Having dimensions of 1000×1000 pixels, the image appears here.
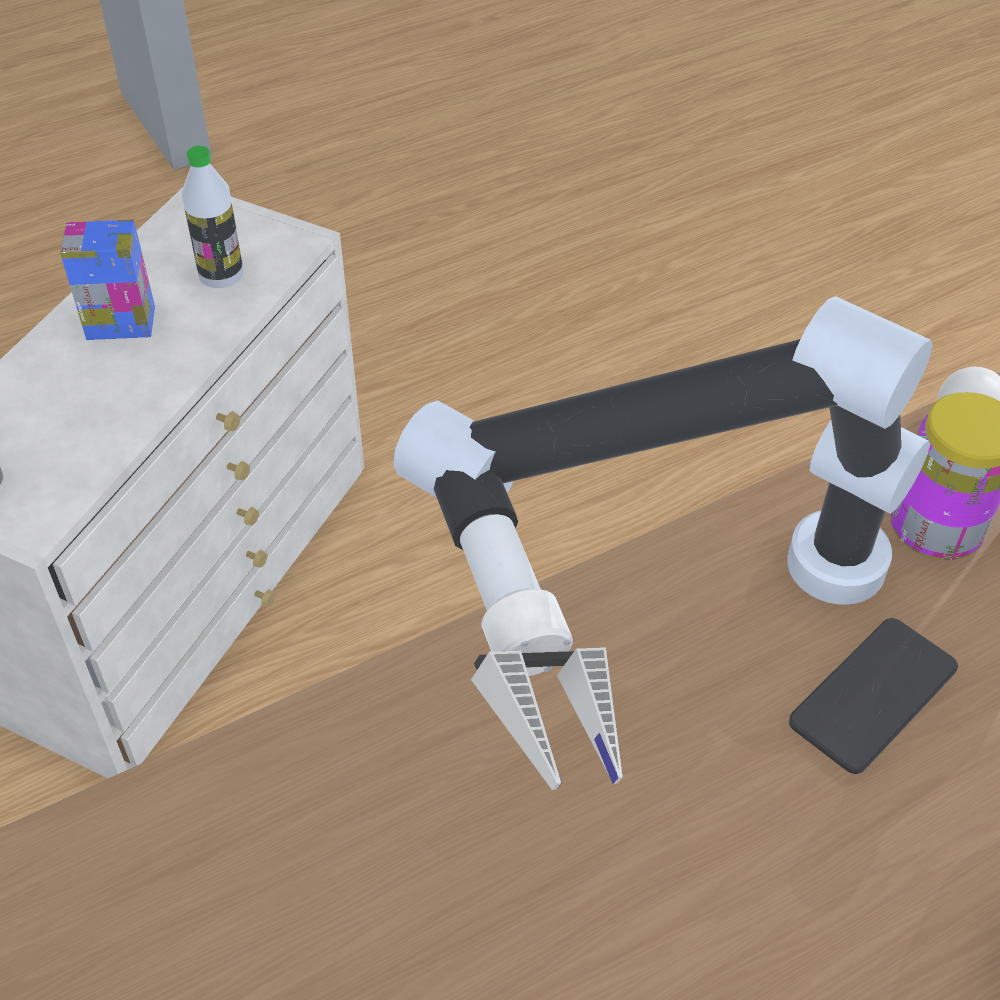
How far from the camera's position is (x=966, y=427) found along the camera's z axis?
117.0 cm

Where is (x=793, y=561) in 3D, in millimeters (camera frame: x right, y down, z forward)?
(259, 54, 1224)

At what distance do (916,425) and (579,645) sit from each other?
0.430m

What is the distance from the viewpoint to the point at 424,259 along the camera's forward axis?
9.227ft

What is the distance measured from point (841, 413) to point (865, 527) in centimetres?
20.2

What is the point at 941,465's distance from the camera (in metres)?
1.168

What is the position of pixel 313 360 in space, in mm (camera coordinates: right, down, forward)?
(-281, -210, 2089)

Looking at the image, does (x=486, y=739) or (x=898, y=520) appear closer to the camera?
(x=486, y=739)

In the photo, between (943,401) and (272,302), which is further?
(272,302)

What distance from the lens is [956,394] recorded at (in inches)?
47.05

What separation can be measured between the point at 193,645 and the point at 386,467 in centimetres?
52.7

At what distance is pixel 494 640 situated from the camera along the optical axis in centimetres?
95.2

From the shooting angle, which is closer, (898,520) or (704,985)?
(704,985)

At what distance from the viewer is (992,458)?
1149 mm

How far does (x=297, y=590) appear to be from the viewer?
2.267m

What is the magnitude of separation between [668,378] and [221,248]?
1.091 metres

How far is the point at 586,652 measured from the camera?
95.9cm
